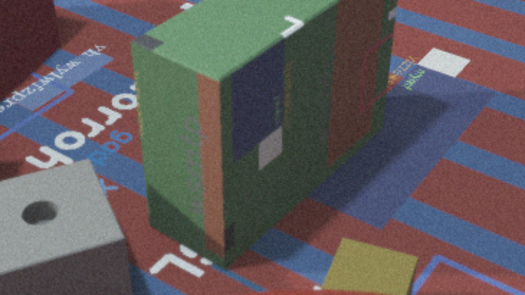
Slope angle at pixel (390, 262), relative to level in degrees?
0 degrees
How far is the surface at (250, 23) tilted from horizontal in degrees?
0 degrees
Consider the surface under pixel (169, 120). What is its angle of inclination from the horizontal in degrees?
90 degrees
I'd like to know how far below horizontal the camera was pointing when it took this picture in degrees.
38 degrees
